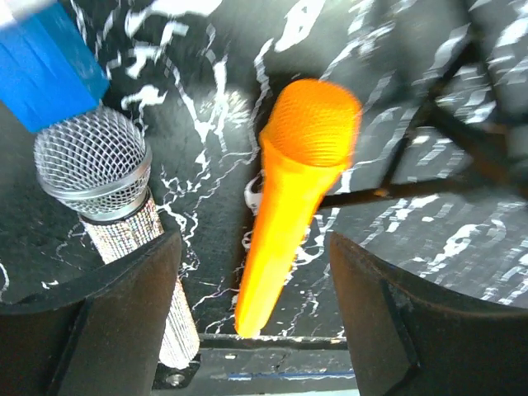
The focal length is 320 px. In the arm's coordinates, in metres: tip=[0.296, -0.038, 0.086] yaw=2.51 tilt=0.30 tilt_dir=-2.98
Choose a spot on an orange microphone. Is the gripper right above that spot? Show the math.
Orange microphone: at (308, 136)
Going straight down, the gripper lands at: (230, 160)
Offset right in the image ≈ 0.033 m
Offset up in the image ≈ 0.036 m
Image right, in the arm's axes = (cos(yaw), sin(yaw)) = (cos(2.51), sin(2.51)) = (-0.807, 0.590)
Image up, in the arm's axes = (-sin(yaw), cos(yaw)) = (-0.590, -0.807)
Move = offset right × image right + offset up × image up = 0.033 × (-0.807, 0.590) + 0.036 × (-0.590, -0.807) = (-0.048, -0.010) m
Target = tip + move = (0.296, -0.038) + (-0.048, -0.010) = (0.248, -0.048) m
Length of the move = √((-0.048)² + (-0.010)²) = 0.049 m
Lined up (within 0.02 m)? 0.049 ≥ 0.02, so no
